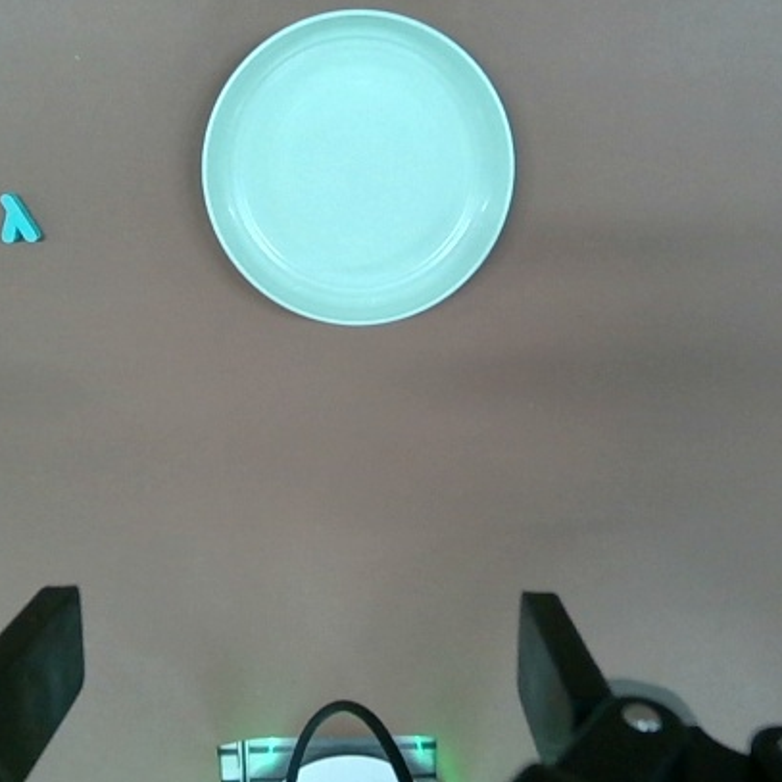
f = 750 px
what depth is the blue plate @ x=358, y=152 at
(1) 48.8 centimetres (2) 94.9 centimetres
1

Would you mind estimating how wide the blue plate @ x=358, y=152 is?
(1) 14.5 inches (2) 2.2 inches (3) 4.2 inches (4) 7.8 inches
4

